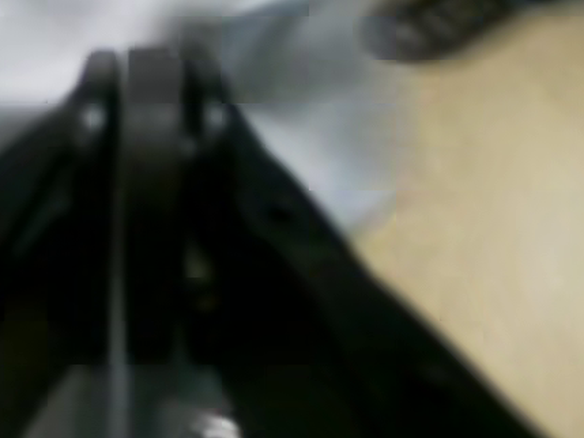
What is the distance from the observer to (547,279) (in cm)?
104.6

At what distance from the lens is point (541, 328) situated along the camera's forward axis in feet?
3.414

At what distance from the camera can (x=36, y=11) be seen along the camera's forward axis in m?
0.135

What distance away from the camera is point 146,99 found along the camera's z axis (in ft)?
0.326

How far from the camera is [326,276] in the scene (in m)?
0.077

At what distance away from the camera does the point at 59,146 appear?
0.294 ft

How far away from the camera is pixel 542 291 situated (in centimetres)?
104.2

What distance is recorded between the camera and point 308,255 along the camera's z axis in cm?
8.0

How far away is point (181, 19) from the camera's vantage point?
14.4 centimetres
